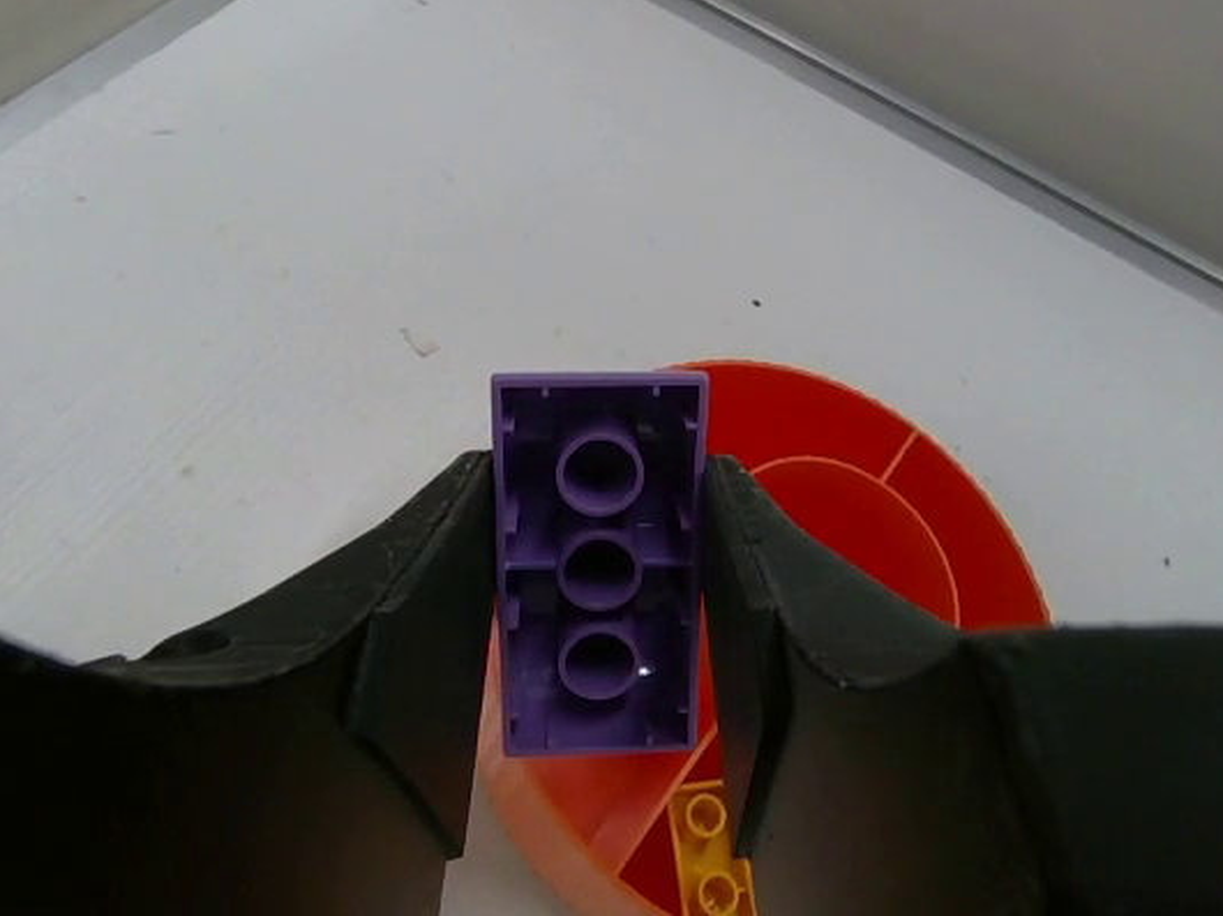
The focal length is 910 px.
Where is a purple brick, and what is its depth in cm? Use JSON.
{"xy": [596, 453], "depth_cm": 14.1}
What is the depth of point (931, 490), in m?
0.26
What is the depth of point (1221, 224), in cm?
52.6
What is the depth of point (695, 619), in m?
0.14
